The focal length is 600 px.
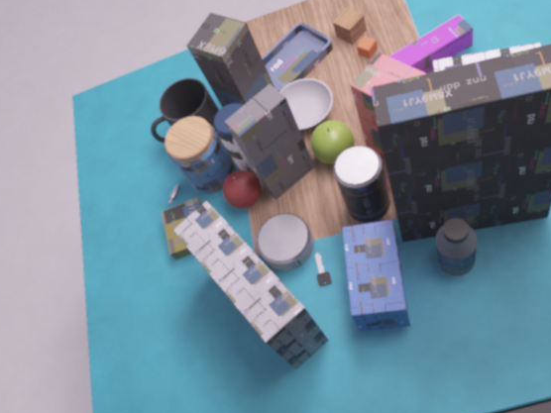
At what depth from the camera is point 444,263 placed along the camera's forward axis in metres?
0.827

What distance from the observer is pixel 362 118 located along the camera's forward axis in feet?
2.924

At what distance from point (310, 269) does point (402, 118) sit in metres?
0.349

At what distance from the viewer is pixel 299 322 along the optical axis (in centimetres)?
74.0

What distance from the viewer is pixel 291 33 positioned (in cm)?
111.5

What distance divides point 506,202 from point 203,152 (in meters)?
0.439

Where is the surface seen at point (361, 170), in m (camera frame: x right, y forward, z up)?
(0.116, 0.822, 0.048)

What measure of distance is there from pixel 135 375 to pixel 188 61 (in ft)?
2.010

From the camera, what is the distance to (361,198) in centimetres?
84.5

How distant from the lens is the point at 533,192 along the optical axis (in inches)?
30.82

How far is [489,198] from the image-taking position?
78.8 centimetres

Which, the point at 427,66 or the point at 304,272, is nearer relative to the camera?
the point at 304,272

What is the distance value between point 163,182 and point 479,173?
0.554 meters

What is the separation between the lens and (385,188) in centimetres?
86.4

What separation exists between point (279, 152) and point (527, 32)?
18.01 inches

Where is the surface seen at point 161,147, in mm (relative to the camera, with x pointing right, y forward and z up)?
(-213, 1100, 110)

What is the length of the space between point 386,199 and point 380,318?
185 mm

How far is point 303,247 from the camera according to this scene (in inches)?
35.07

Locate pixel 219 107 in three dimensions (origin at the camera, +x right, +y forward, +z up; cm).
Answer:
(-10.4, 110.4, 18.3)
